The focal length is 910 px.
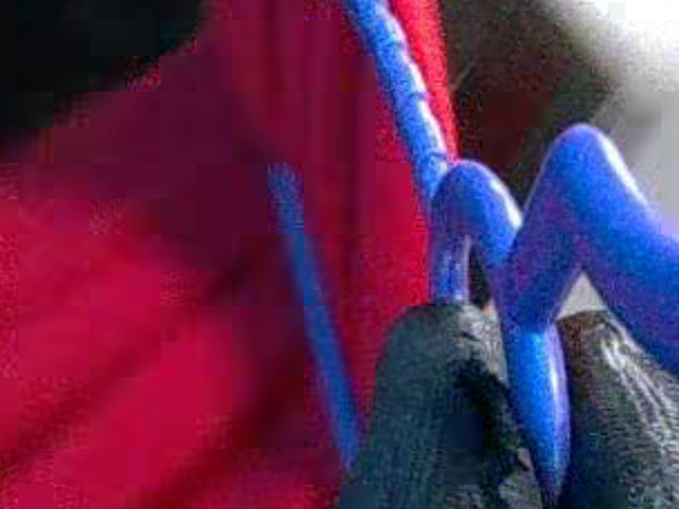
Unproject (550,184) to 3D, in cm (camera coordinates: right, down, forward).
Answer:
(1.5, -0.5, 6.4)

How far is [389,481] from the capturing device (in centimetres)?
6.6

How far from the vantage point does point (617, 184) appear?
0.061 m

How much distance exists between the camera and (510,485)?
6.5 cm

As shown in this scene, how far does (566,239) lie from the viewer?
0.062 metres

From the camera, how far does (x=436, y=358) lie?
0.250 feet

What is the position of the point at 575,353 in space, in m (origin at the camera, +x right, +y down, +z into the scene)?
(0.020, 0.008, 0.075)

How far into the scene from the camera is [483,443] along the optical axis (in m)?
0.068

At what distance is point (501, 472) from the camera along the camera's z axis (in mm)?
66

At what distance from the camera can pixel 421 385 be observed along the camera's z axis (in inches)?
2.91

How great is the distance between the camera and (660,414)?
2.67 inches
